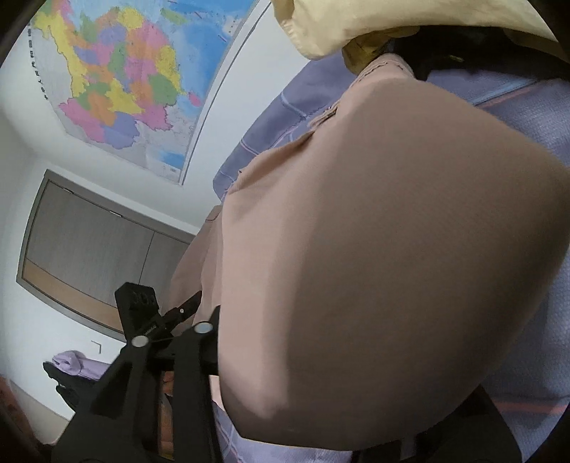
Question: Estimate the real-world distance between pixel <155, 202> and pixel <229, 95>. Report lengths in cm.
Answer: 106.0 cm.

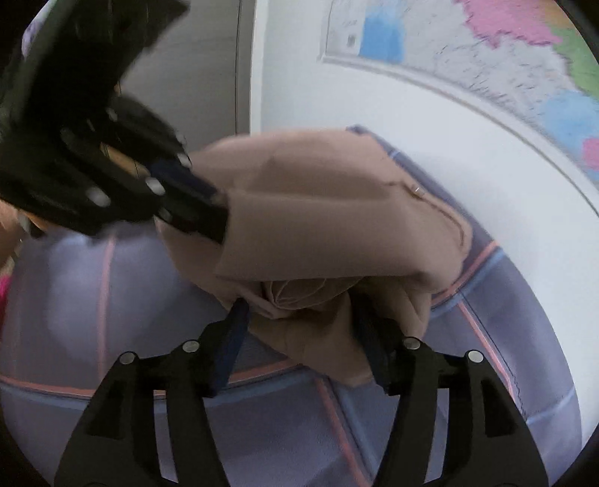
Question: Estimate the real-world distance between pixel <309, 212> and pixel <229, 435>. Report lengths in cm.
Answer: 11.5 cm.

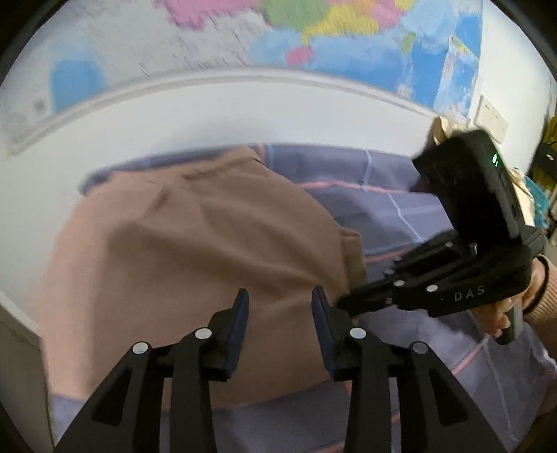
Question: Estimate the real-world distance between pixel <237, 70> and pixel <374, 188>. Report lengths in cm.
Answer: 25.8 cm.

